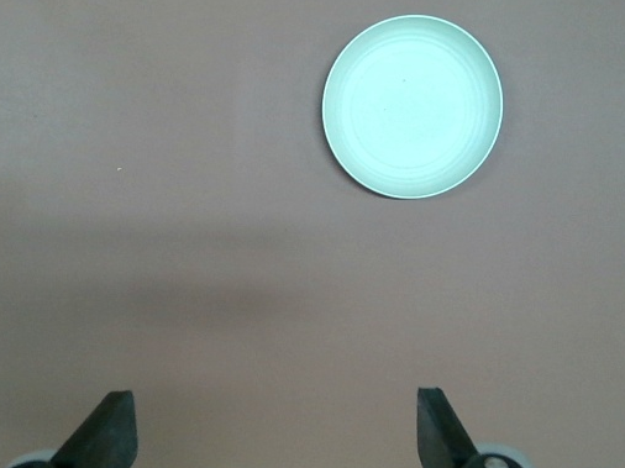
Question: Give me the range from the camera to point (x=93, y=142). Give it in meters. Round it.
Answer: The depth is 0.62 meters.

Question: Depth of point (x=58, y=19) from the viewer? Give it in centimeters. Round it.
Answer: 60 centimeters from the camera.

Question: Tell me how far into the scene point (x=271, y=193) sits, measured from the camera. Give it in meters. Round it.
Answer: 0.63 meters, roughly.

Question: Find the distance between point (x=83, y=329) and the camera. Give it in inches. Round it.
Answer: 26 inches, roughly.

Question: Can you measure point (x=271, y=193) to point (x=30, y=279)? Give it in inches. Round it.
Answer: Roughly 14 inches.

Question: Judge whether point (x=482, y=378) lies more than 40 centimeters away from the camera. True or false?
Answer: true

